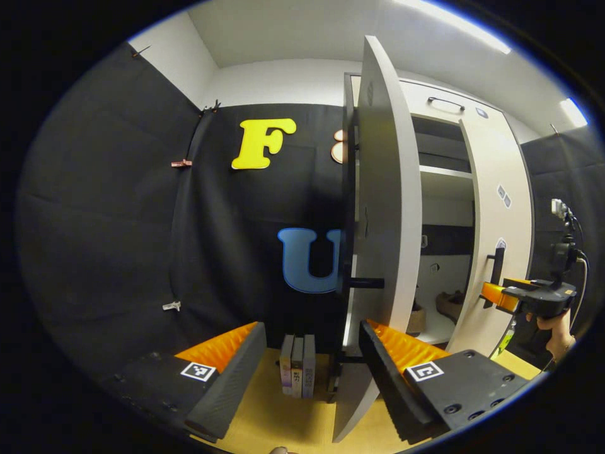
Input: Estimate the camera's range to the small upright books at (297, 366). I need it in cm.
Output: 55.5cm
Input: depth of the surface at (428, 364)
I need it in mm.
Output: 60mm
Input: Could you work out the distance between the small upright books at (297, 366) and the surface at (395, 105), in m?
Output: 0.805m
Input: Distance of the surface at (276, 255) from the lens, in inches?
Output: 34.9in
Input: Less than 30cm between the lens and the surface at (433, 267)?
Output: no
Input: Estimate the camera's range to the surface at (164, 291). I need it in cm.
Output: 67.5cm
